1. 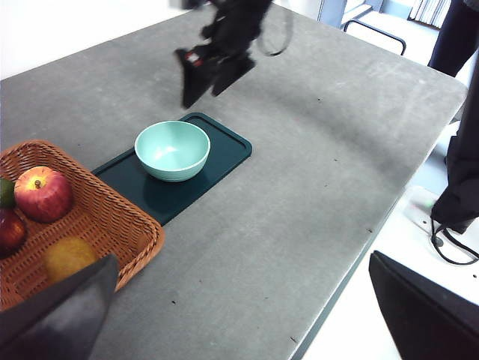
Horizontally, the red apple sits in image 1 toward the left.
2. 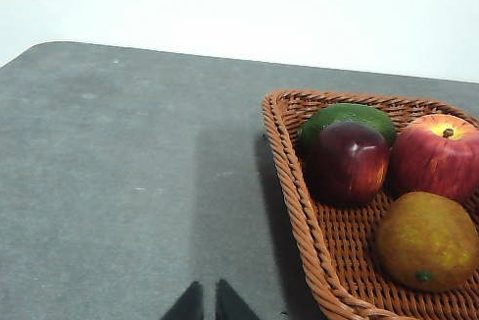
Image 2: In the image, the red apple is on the right.
